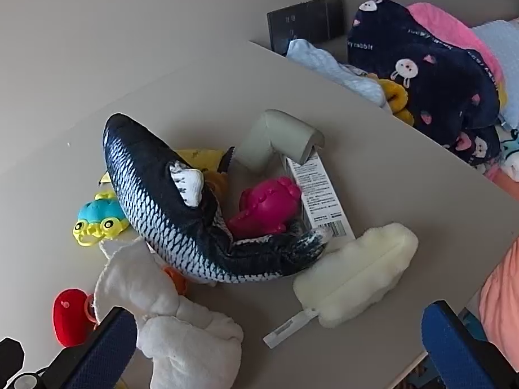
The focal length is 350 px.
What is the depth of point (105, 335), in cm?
8.4
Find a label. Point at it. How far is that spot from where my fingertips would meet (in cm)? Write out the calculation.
Where the fingertips would meet: pixel (280, 306), depth ≈ 12.9 cm
Label: pixel (323, 209), depth ≈ 25.8 cm
Forward = object depth − fingertip depth = 25.8 − 12.9 = 12.9 cm
Right of the fingertips ≈ 3.3 cm
Down from the fingertips ≈ -3.7 cm
Straight-line distance = √(forward² + right² + down²) = √(12.9² + 3.3² + (-3.7)²) = 13.8 cm
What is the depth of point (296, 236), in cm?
21.7
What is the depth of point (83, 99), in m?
0.424
